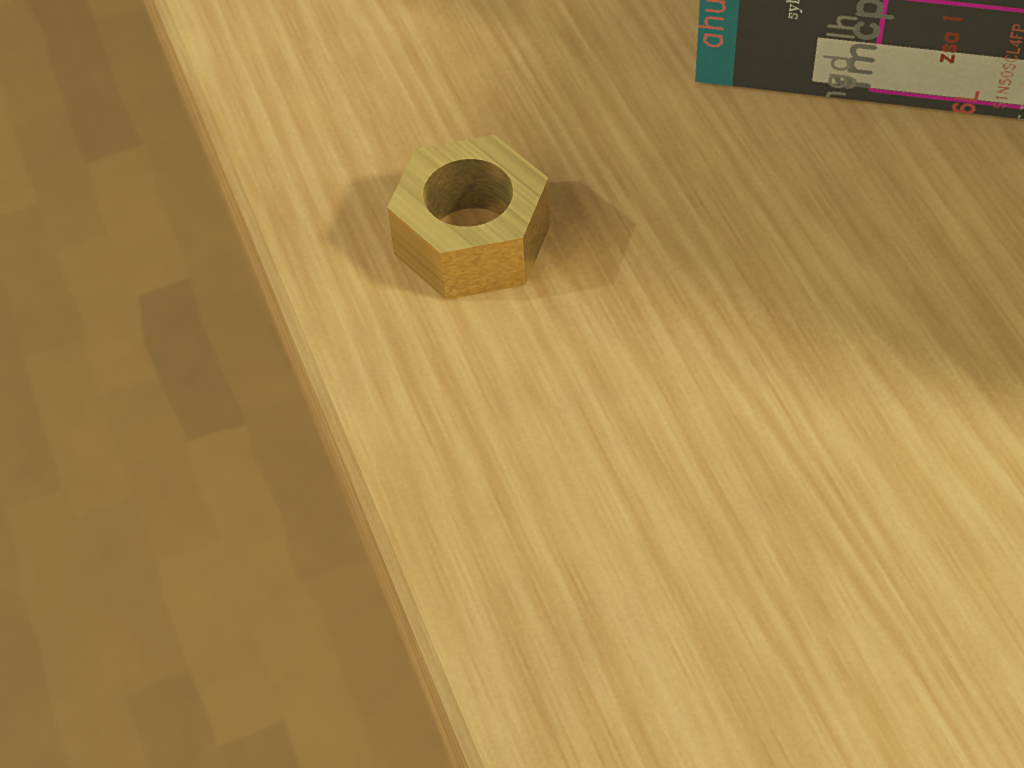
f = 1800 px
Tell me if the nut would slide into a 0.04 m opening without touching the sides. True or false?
True.

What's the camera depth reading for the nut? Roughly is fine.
0.33 m.

